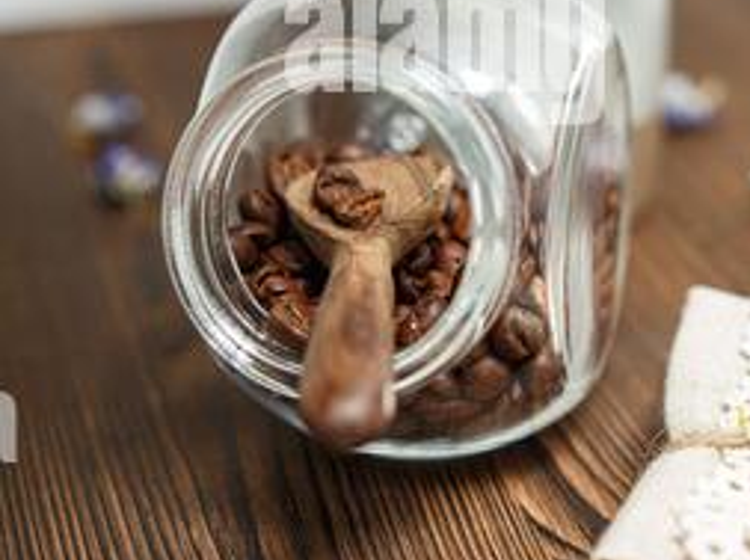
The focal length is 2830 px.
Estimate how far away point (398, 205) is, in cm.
54.1
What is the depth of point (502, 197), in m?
0.535
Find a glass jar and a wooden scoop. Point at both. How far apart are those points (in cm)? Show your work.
Glass jar: pixel (502, 211), depth ~ 53.4 cm
Wooden scoop: pixel (360, 282), depth ~ 51.2 cm
Offset in the image plane ~ 2.9 cm
Depth offset = 53.4 - 51.2 = 2.2 cm
Total distance = sqrt(offset in the image plane**2 + depth offset**2) = sqrt(2.9**2 + 2.2**2) = 3.6 cm
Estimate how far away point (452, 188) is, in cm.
55.6
